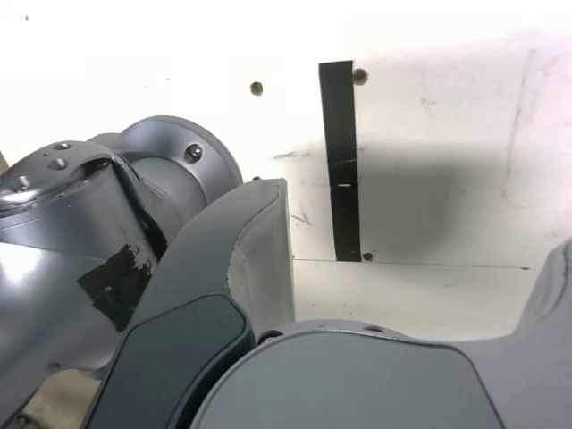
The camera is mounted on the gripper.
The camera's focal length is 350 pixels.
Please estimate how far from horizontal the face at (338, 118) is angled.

1 degree.

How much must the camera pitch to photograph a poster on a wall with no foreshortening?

55 degrees.

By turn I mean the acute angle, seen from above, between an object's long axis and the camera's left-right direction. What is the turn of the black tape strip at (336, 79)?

82 degrees.

